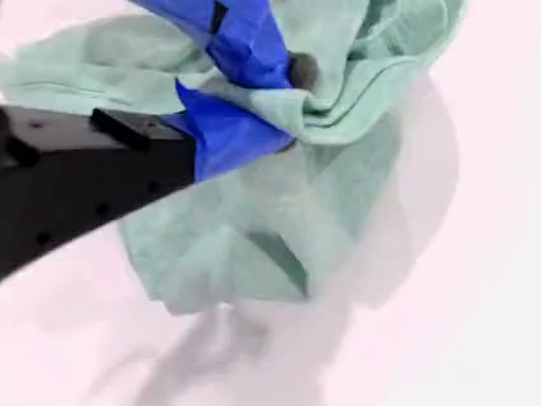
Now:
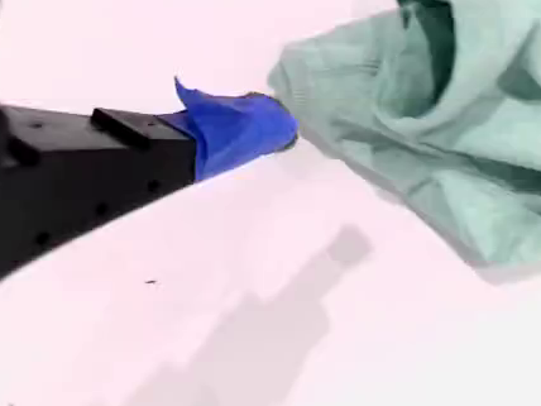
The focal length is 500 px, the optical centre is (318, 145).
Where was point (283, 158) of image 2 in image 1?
hidden
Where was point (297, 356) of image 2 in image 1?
[114, 379]
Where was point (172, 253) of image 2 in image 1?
[14, 328]
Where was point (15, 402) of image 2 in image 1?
out of view
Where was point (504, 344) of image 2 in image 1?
[246, 314]
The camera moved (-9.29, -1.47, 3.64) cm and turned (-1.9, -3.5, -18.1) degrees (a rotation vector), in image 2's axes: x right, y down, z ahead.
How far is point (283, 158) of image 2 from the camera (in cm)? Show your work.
Same point in image 1: hidden, so can't triangulate
Estimated depth ~ 21.9 cm
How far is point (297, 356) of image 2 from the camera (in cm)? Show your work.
Same point in image 1: (114, 379)
Lens distortion: small
With the camera's turn undone = (114, 379) rotated by (1.9, 3.5, 18.1) degrees = (94, 287)
Parallax in x = 94 - 297 = -203 px
Pixels from centre = 94 - 318 = -224 px
Depth = (focal length * move right - pixels from centre * move ahead) / parallax = (500 * (-9.29) - (-224) * 3.64) / (-203) = (-4645 - (-815.36)) / (-203) = -3829.64 / (-203) = 18.9 cm
